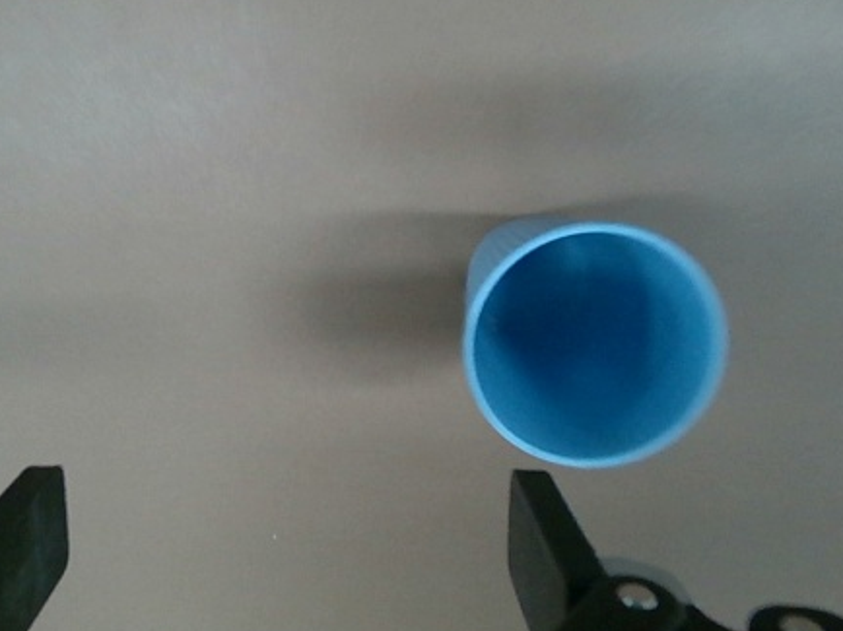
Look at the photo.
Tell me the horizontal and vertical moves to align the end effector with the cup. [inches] 4.9 right / 0.0 up
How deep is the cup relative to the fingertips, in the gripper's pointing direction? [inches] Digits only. 6.6
